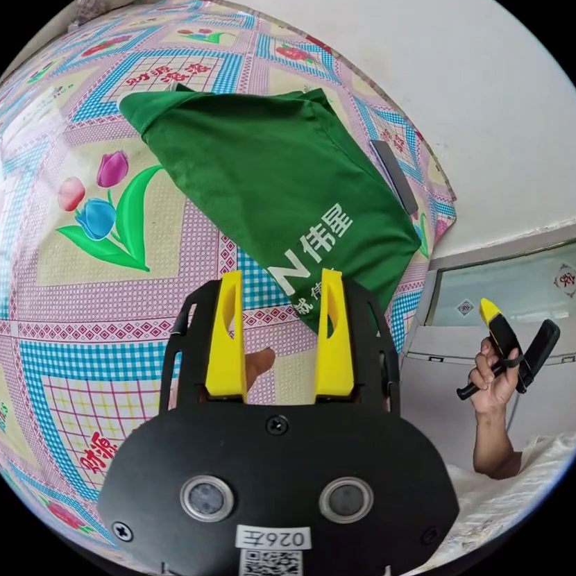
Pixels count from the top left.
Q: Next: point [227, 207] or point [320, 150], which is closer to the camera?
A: Point [227, 207].
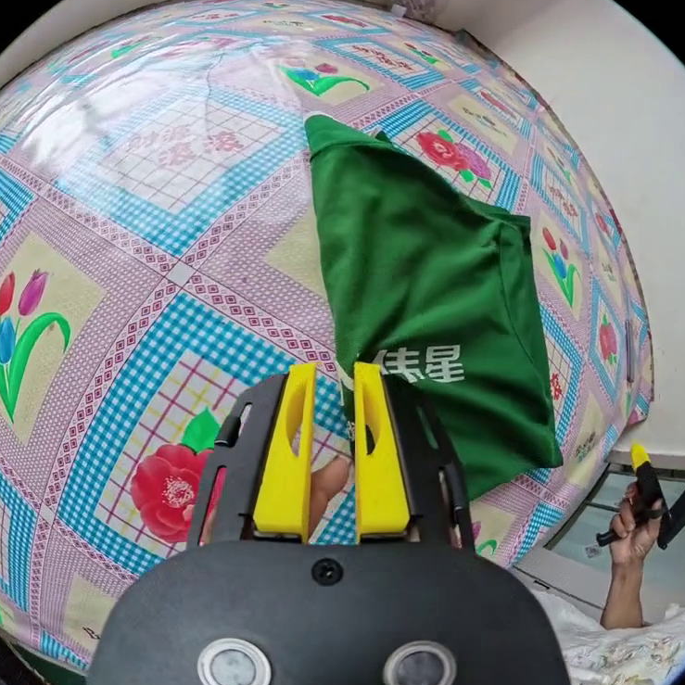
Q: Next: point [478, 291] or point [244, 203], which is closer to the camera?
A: Point [244, 203].
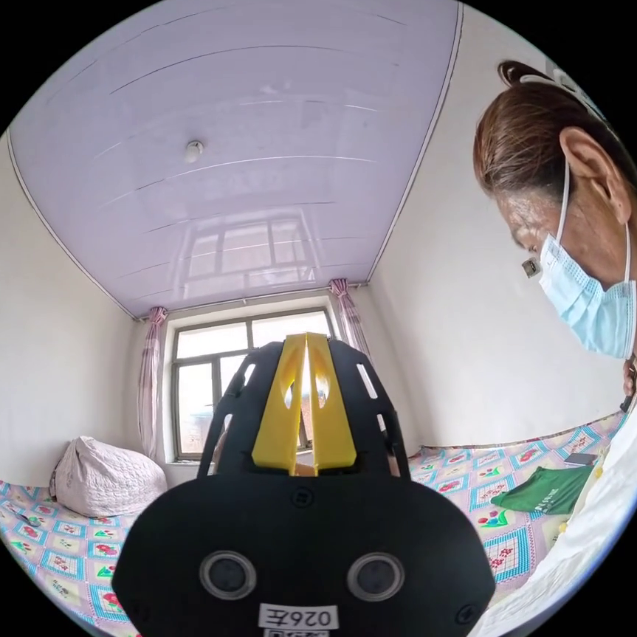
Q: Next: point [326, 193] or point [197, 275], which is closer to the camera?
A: Point [326, 193].
